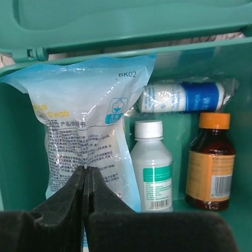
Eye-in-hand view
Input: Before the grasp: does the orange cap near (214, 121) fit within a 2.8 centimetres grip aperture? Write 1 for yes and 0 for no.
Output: 1
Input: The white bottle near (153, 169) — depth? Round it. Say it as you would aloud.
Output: Twenty-two centimetres.
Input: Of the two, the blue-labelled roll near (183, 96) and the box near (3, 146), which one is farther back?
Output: The blue-labelled roll.
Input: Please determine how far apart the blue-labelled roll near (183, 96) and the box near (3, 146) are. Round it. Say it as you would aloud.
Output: Eighteen centimetres.
